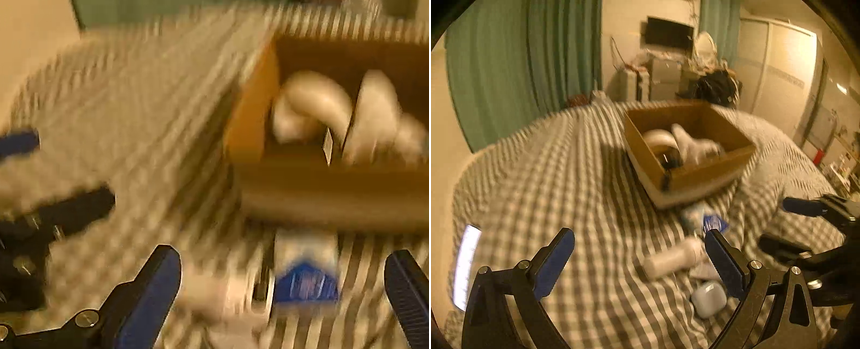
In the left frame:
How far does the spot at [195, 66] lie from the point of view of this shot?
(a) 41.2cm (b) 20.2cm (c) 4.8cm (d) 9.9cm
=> a
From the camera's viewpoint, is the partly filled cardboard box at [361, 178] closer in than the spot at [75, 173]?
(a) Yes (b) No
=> a
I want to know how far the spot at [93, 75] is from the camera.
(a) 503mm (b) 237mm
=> a
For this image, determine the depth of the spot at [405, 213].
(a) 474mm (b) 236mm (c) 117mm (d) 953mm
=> b
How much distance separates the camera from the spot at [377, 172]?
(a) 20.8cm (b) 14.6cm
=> a
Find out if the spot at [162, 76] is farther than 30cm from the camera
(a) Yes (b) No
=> a
